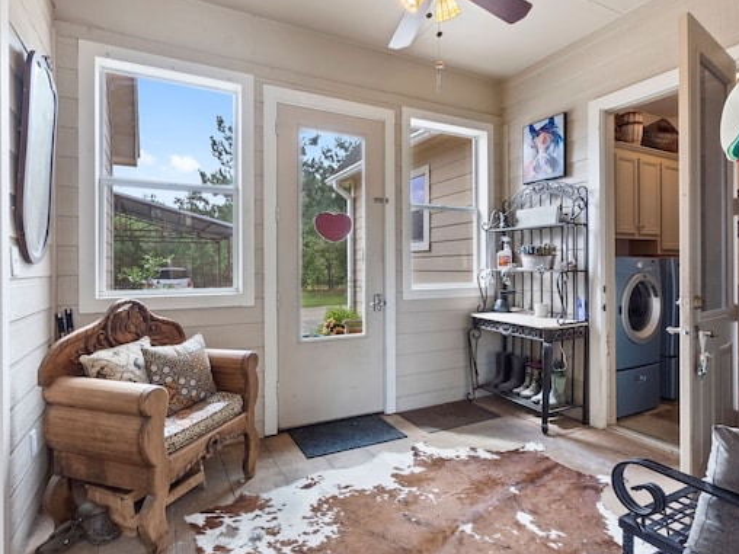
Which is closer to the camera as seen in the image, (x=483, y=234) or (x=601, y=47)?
(x=601, y=47)

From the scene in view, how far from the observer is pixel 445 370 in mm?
3635

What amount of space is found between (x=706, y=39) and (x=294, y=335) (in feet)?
9.07

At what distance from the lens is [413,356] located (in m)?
3.48

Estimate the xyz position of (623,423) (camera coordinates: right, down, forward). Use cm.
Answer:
(190, 110, 322)

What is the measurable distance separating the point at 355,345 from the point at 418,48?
2.36 m

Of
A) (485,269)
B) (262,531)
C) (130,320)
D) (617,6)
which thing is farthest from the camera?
(485,269)

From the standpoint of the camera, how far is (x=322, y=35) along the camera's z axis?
3.08 m

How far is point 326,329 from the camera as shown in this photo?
3174mm

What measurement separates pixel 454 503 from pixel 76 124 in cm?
291

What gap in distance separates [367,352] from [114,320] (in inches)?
69.2

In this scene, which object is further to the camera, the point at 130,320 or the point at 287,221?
the point at 287,221

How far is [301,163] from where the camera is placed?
304 centimetres

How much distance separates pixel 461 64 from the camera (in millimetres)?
3546

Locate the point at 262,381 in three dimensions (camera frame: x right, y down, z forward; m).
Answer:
(-0.74, 0.72, 2.91)

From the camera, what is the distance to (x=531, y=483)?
7.59 ft

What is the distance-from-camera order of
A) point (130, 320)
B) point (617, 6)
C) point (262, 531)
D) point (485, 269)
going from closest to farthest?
point (262, 531), point (130, 320), point (617, 6), point (485, 269)

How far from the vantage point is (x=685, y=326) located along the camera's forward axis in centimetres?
184

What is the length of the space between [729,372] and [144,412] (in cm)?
280

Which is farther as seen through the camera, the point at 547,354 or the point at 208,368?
the point at 547,354

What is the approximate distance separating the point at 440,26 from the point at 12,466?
3365 mm

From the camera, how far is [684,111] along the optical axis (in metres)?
1.81

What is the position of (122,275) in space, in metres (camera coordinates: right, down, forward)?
(-1.52, -0.01, 2.56)
